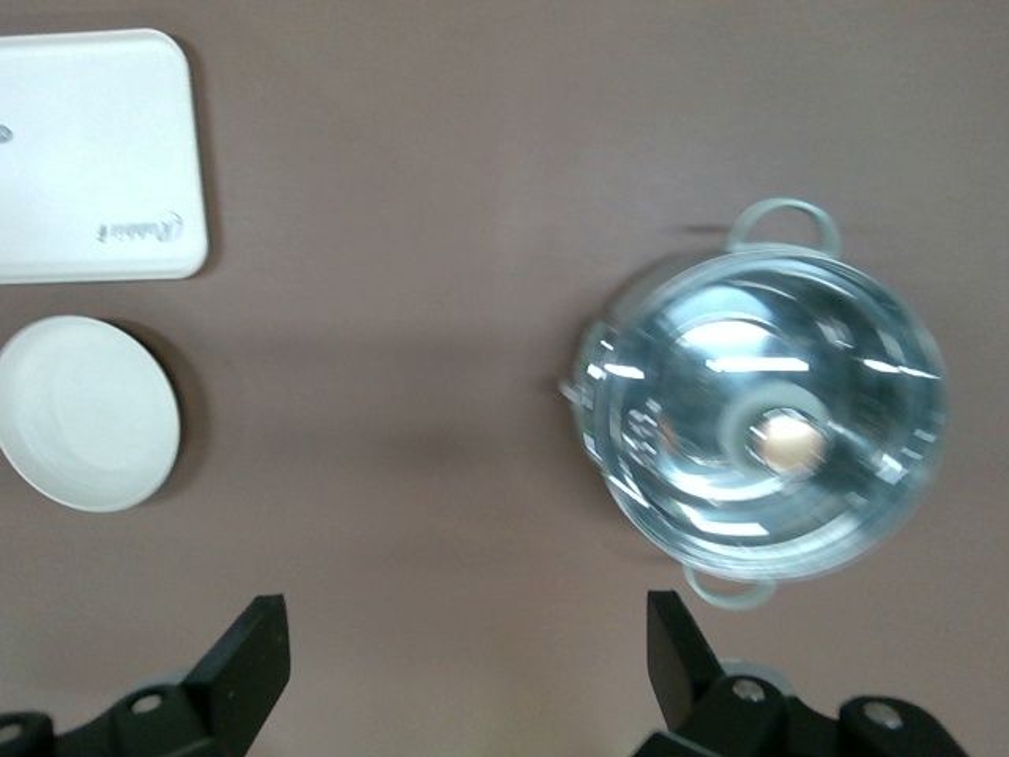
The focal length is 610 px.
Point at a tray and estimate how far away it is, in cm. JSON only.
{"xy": [93, 158], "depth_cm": 57.5}
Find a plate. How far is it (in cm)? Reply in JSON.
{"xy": [87, 413], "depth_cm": 62.3}
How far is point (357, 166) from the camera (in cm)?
55.6
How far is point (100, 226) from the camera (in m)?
0.587
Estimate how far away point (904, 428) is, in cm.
44.6
